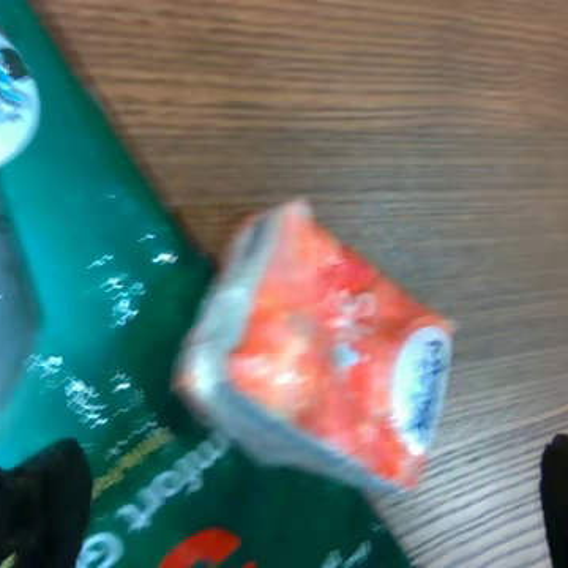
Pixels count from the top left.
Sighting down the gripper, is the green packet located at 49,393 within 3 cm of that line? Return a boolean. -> False
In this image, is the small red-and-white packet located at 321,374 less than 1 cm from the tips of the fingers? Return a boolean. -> False
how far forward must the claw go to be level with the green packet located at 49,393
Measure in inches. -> About 0.9 in.
